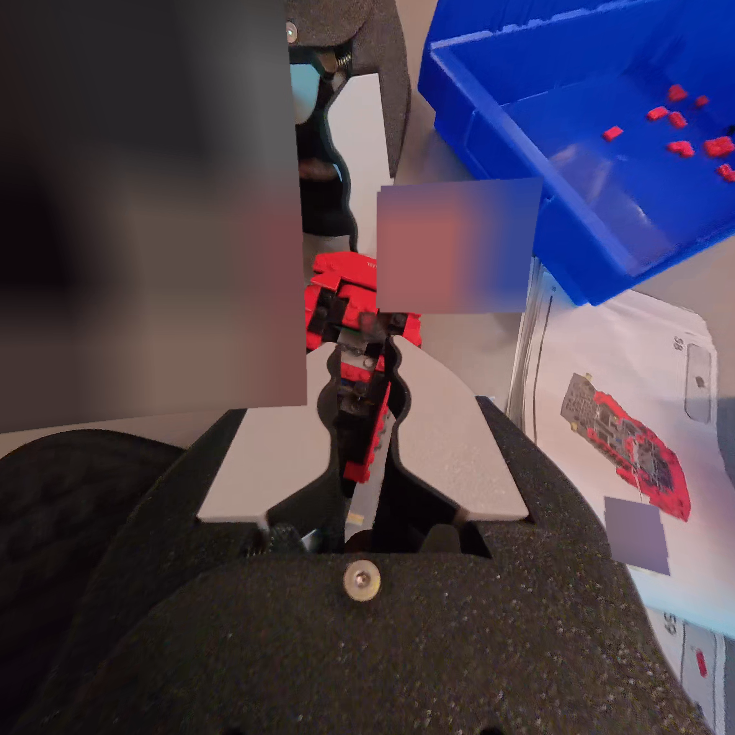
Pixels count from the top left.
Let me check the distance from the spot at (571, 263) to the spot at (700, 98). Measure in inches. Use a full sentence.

The segment joining the spot at (571, 263) and the spot at (700, 98) has a length of 11.6 inches.

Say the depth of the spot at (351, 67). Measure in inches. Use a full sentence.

Measured from the camera, the spot at (351, 67) is 5.2 inches away.

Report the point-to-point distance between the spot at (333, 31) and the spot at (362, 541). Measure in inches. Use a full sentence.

The real-world distance between the spot at (333, 31) and the spot at (362, 541) is approximately 8.8 inches.

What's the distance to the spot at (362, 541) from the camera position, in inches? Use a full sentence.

The picture puts the spot at (362, 541) at a depth of 6.1 inches.

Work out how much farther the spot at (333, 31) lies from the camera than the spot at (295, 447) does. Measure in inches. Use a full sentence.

The depth of the spot at (333, 31) exceeds that of the spot at (295, 447) by 1.8 inches.

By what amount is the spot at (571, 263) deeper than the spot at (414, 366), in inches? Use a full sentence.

The additional distance from the camera to the spot at (571, 263), beyond the spot at (414, 366), is 2.8 inches.

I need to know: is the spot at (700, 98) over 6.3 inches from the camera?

yes

